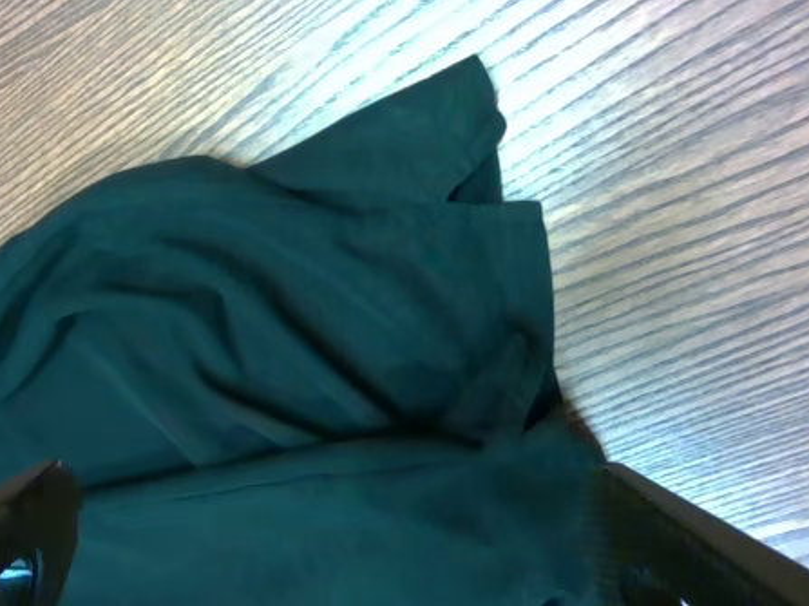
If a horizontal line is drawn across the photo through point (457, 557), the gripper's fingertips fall above it.
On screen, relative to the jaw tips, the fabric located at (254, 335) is higher.
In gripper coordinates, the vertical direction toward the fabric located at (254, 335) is down.
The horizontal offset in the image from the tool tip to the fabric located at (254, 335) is 39 mm left.
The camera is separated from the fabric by 302 mm.
